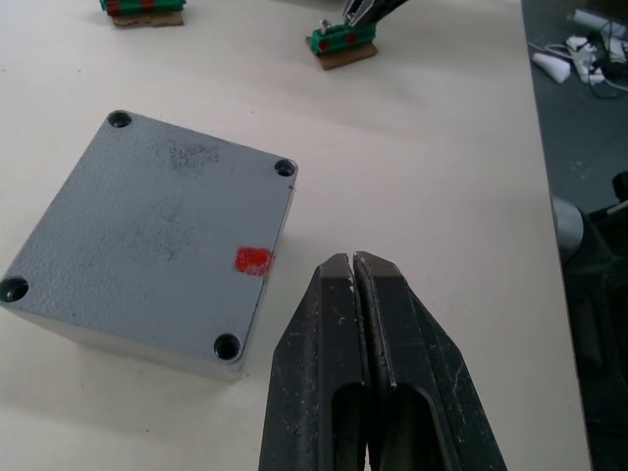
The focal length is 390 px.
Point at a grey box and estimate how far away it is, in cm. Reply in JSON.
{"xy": [144, 262], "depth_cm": 11.7}
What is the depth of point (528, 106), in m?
0.279
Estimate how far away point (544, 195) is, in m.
0.243
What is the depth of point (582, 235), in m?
0.364
